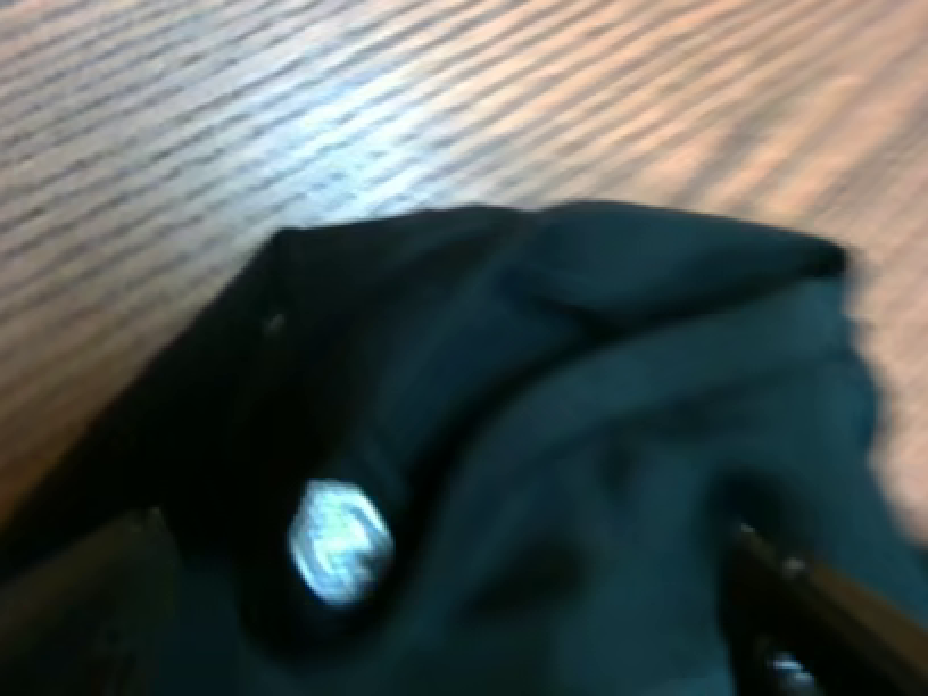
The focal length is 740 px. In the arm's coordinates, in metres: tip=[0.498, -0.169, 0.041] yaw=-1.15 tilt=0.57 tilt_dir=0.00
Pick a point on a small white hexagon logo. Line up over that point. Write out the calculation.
Small white hexagon logo: pixel (340, 544)
Spot straight below the gripper: (394, 488)
Error right in the picture ~ -0.009 m
Error up in the picture ~ -0.009 m
Picture right, in the arm's axes = (cos(yaw), sin(yaw)) = (cos(-1.15), sin(-1.15)) = (0.408, -0.913)
Picture up, in the arm's axes = (-sin(yaw), cos(yaw)) = (0.913, 0.408)
Move = error right * picture right + error up * picture up = -0.009 * (0.408, -0.913) + (-0.009) * (0.913, 0.408) = (-0.012, 0.005) m
Target = tip + move = (0.498, -0.169) + (-0.012, 0.005) = (0.486, -0.164) m
Distance to move = sqrt((-0.012)**2 + 0.005**2) = 0.013 m
Lined up already (within 0.02 m)? 0.013 < 0.02, so yes
